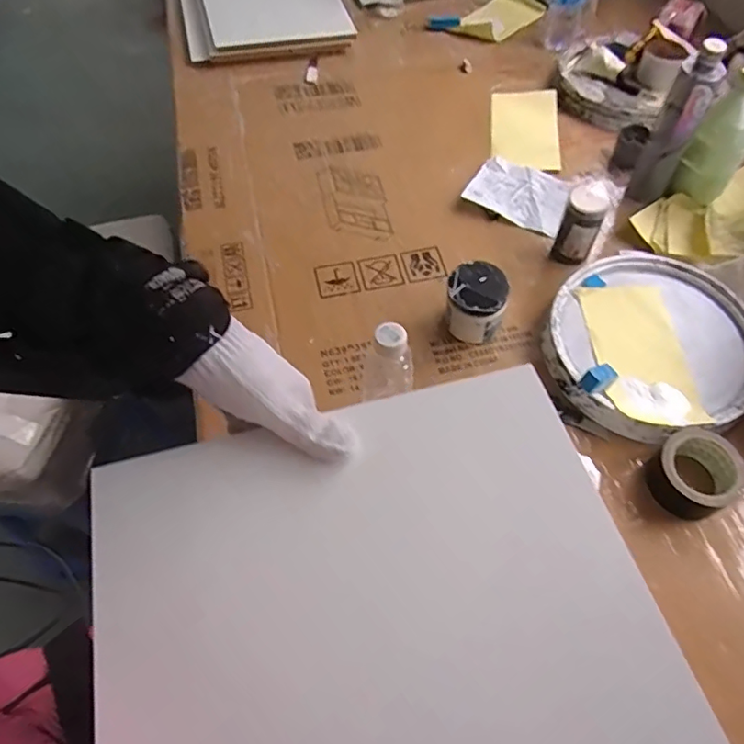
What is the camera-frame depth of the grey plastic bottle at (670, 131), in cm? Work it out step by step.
Edge pixels: (722, 39), (638, 204)
Real span across the view ≈ 28.9 cm
Apparent span = √((722 - 638)² + (204 - 39)²) = 185 px
Focal length ≈ 520 px
Distance from the camera = focal length · real span / apparent span = 520 · 28.9 / 185 = 81.2 cm
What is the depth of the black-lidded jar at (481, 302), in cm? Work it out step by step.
Edge pixels: (477, 260), (477, 345)
Real span across the view ≈ 11.9 cm
Apparent span = 345 - 260 = 85 px
Distance from the camera = focal length · real span / apparent span = 520 · 11.9 / 85 = 72.8 cm
